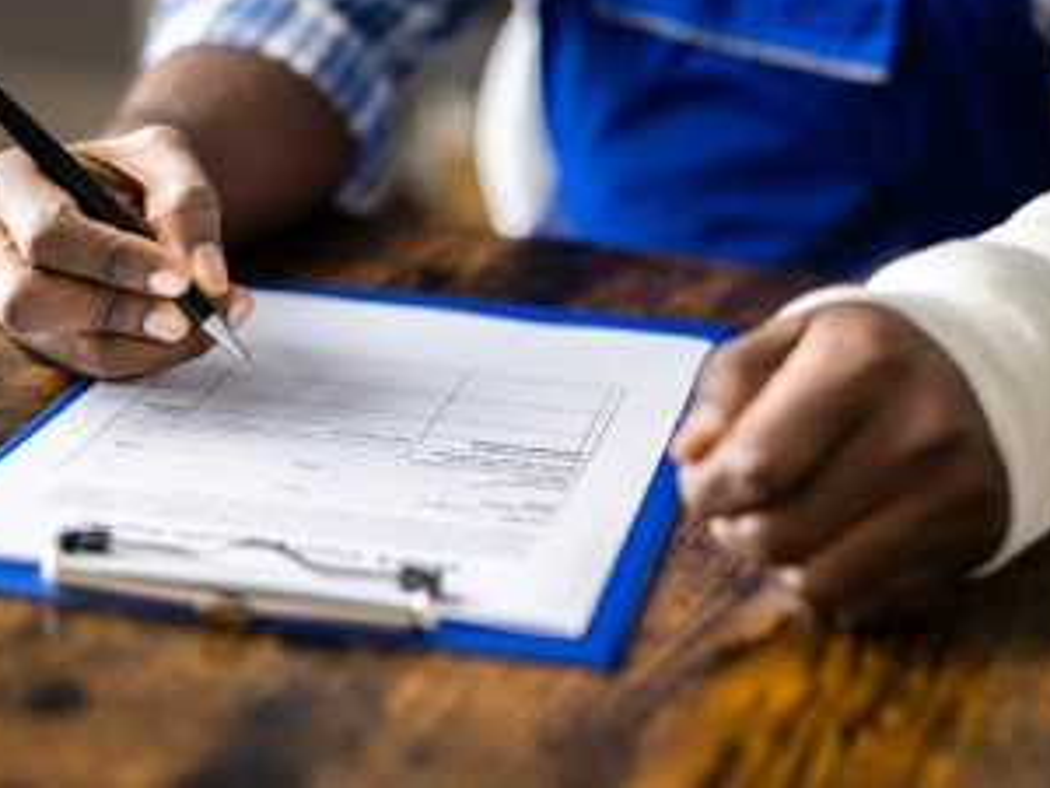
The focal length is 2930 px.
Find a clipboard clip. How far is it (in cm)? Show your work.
Position in the image: (236, 600)
Edge pixels: (43, 558), (435, 604)
Size in the image = sqrt((435 - 43)**2 + (604 - 558)**2) = 395 px
True size ~ 11.3 cm
Distance from the camera = focal length * true size / size in the image = 2930 * 11.3 / 395 = 83.8 cm
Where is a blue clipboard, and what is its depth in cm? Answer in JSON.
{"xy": [446, 639], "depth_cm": 82.6}
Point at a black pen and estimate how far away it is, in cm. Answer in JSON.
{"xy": [92, 197], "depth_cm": 101.6}
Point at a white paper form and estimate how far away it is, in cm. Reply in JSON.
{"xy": [362, 453], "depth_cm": 93.5}
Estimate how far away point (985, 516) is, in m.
0.84
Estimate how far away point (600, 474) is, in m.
0.93
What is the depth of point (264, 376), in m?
1.00
